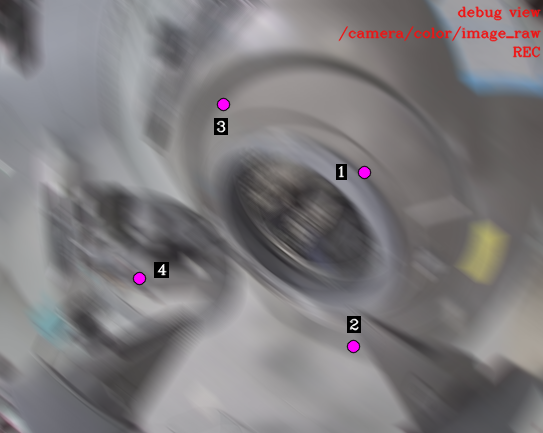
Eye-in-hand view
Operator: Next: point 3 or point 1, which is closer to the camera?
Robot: point 1
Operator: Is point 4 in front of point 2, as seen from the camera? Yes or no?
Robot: yes
